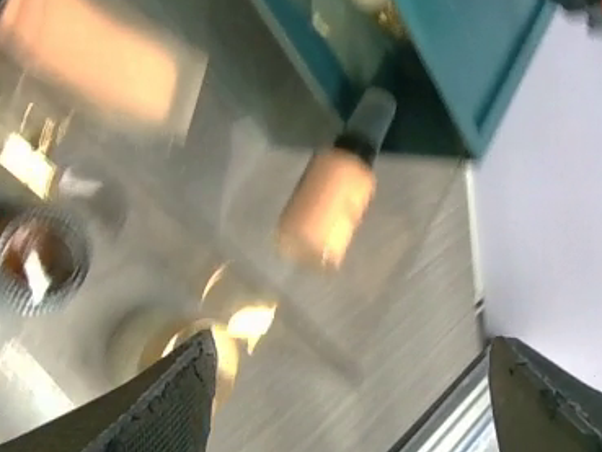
How far left/right must the TCP travel to sit in line with the peach stick at <335, 194>?

left: 1.4 centimetres

what depth is the peach stick at <335, 194> at
Options: 7.6 centimetres | 61.5 centimetres | 15.2 centimetres | 30.6 centimetres

30.6 centimetres

